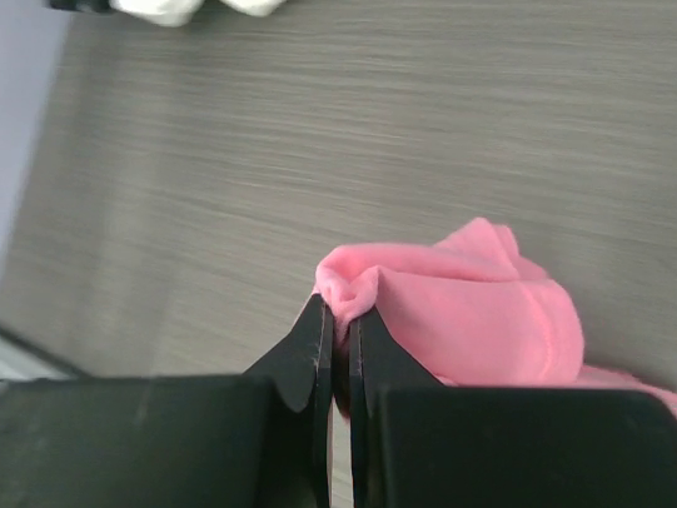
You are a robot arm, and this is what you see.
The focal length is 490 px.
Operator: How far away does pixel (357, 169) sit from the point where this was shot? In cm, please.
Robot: Approximately 45.1 centimeters.
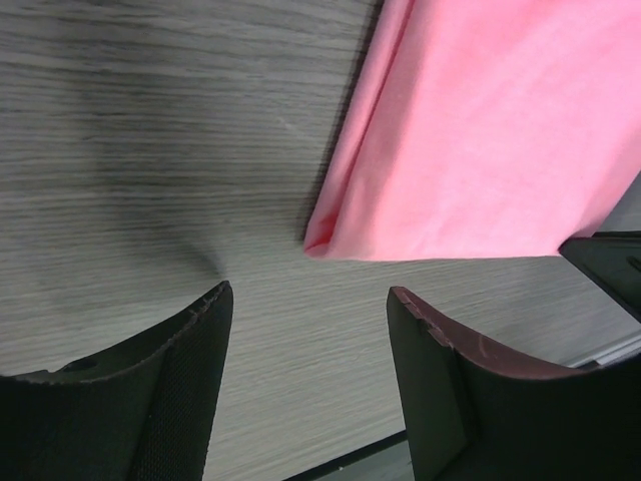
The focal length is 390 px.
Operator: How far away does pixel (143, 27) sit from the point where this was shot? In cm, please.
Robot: Approximately 9.9 centimeters.
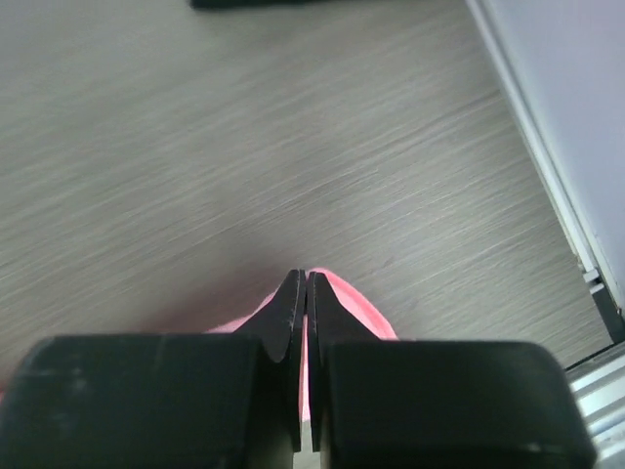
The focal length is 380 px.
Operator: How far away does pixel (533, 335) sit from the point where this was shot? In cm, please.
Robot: Approximately 40.3 centimeters.
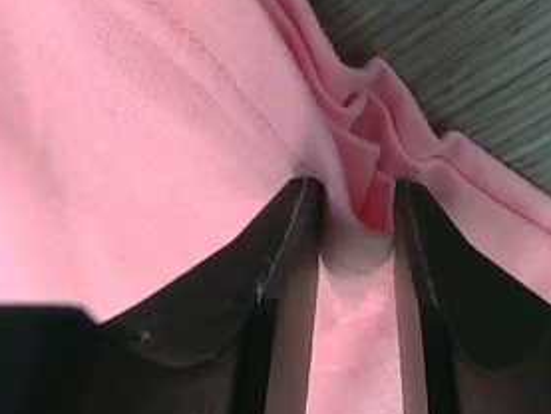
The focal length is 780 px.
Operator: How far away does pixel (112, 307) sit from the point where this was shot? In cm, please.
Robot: Approximately 18.6 centimeters.
